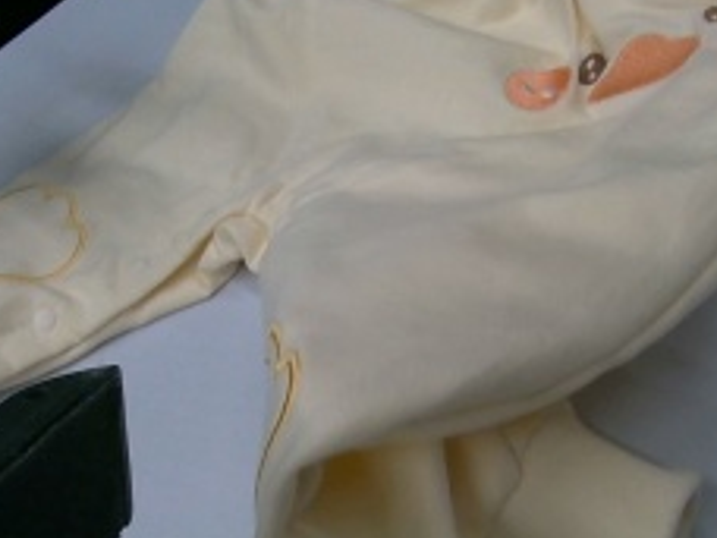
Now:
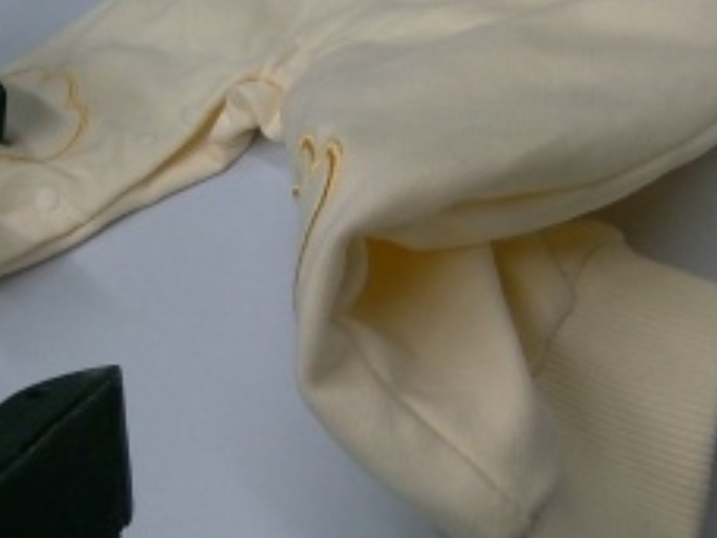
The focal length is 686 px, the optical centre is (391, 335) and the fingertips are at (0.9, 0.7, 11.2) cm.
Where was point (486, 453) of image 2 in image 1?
out of view
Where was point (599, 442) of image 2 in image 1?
out of view
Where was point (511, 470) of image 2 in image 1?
out of view
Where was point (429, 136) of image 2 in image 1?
[377, 359]
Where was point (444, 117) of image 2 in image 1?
[392, 337]
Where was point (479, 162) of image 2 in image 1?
[418, 393]
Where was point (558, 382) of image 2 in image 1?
out of view
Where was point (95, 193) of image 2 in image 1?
[90, 315]
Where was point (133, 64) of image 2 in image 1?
[132, 184]
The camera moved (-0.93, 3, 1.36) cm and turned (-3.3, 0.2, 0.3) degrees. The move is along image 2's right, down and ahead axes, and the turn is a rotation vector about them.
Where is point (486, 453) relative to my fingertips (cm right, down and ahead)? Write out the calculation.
Match in image 1: out of view, so can't triangulate
Estimated depth ~ 10.4 cm
Right of the camera = (x - centre x) * depth / focal length = (486 - 391) * 10.4 / 686 = 1.4 cm
Down from the camera = (y - centre y) * depth / focal length = (453 - 335) * 10.4 / 686 = 1.8 cm
From the fingertips = (right, down, depth) - fingertips = (1.4, 1.8, 10.4) - (0.9, 0.7, 11.2) = (0.5, 1.1, -0.8) cm
Between the fingers? yes
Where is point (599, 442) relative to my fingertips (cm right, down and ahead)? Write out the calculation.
Match in image 1: out of view, so can't triangulate
Estimated depth ~ 13.1 cm
Right of the camera = (x - centre x) * depth / focal length = (599 - 391) * 13.1 / 686 = 4.0 cm
Down from the camera = (y - centre y) * depth / focal length = (442 - 335) * 13.1 / 686 = 2.0 cm
From the fingertips = (right, down, depth) - fingertips = (4.0, 2.0, 13.1) - (0.9, 0.7, 11.2) = (3.1, 1.3, 1.9) cm
Between the fingers? no
